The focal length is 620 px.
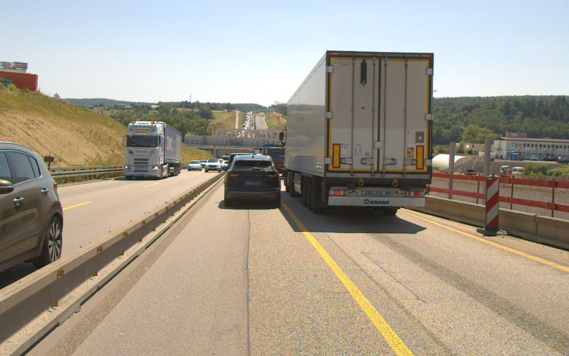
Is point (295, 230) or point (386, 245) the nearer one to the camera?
point (386, 245)

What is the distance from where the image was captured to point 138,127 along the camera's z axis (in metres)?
44.1

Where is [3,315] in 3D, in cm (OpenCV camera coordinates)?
(-188, 88, 413)

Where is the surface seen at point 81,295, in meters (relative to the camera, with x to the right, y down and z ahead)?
(-2.04, 1.12, 6.21)

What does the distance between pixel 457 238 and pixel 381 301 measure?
627cm

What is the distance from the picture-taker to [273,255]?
988 cm

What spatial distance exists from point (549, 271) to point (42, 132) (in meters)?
52.6

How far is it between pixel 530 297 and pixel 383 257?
3110 mm

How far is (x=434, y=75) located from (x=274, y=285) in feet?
29.1

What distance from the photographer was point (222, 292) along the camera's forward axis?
7092 mm

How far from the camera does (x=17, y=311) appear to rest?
4.64 m

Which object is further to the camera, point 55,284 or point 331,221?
point 331,221

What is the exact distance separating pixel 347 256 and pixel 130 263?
3.35m

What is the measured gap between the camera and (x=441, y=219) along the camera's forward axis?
1643 centimetres

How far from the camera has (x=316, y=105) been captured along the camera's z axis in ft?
56.0

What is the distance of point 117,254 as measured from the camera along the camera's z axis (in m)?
8.26

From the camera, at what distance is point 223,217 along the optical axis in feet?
52.3

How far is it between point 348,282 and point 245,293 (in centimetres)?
133

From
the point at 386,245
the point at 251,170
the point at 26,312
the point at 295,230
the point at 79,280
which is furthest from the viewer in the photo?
the point at 251,170

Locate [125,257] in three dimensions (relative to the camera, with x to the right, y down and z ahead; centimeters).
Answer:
(-221, 105, 861)

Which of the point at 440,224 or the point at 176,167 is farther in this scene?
the point at 176,167

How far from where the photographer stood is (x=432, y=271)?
8.69 metres

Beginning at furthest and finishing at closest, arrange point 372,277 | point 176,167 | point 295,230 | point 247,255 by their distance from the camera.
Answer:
point 176,167 > point 295,230 > point 247,255 > point 372,277
